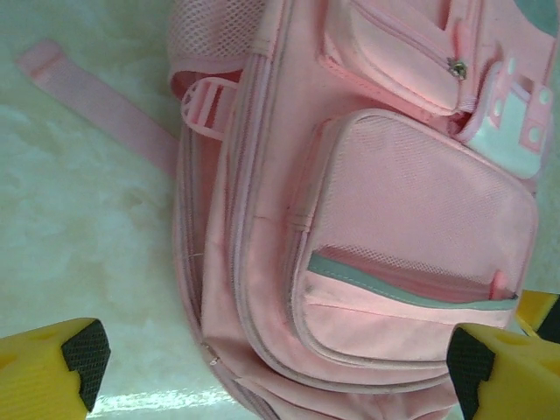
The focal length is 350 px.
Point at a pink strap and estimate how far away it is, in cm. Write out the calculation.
Location: (76, 87)
Edge pixels: (92, 123), (117, 92)
Size in the image = √((117 - 92)² + (123 - 92)²) = 40 px
Physical size ≈ 2.6 cm
Depth = focal length · physical size / size in the image = 350 · 2.6 / 40 = 22.8 cm
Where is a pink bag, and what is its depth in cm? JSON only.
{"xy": [366, 137], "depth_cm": 18.4}
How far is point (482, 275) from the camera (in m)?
0.247
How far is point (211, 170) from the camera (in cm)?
21.1
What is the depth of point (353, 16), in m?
0.184
